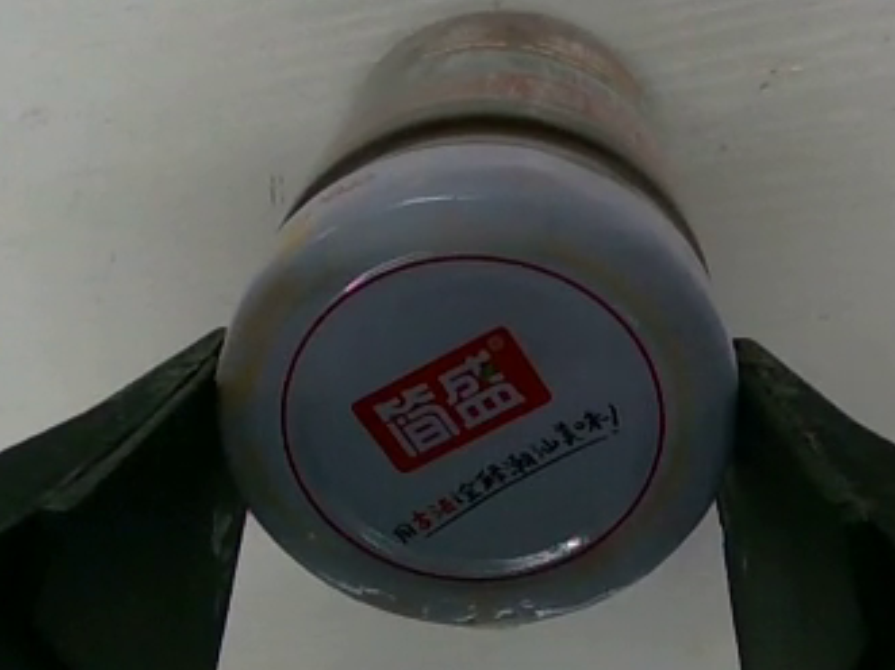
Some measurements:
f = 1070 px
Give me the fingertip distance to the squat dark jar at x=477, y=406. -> 2.8 centimetres
